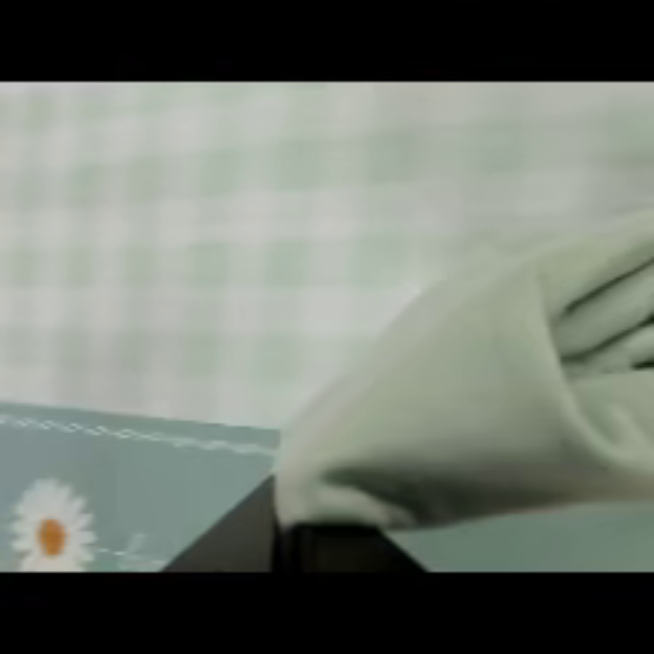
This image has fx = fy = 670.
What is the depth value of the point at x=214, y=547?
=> around 14.4 centimeters
